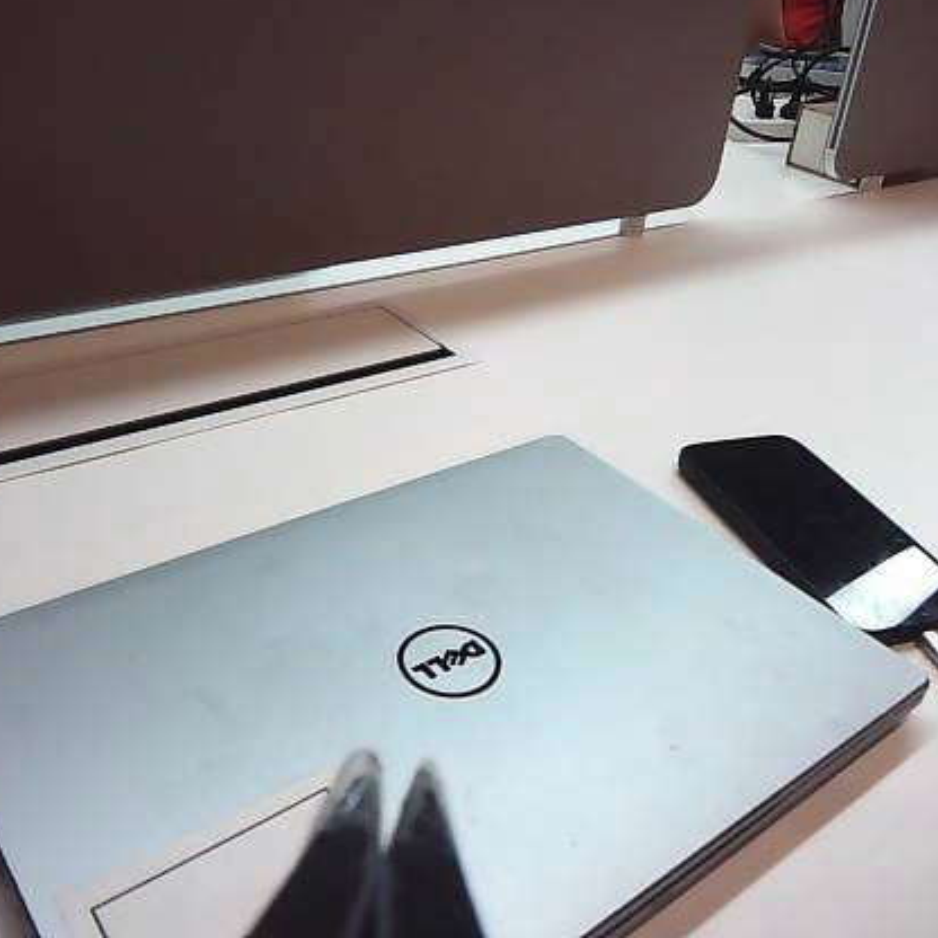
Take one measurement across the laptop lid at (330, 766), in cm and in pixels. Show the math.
Physical size ≈ 32.5 cm
Edge pixels: (10, 874), (818, 604)
Size in the image = √((818 − 10)² + (874 − 604)²) = 852 px
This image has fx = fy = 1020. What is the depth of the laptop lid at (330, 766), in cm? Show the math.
Depth = focal length × physical size ÷ size in the image = 1020 × 32.5 ÷ 852 = 38.9 cm
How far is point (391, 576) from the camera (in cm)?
44.0
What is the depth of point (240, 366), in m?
0.643
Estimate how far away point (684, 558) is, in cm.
47.4
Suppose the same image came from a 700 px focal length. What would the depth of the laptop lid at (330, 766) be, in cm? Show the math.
Depth = focal length × physical size ÷ size in the image = 700 × 32.5 ÷ 852 = 26.7 cm
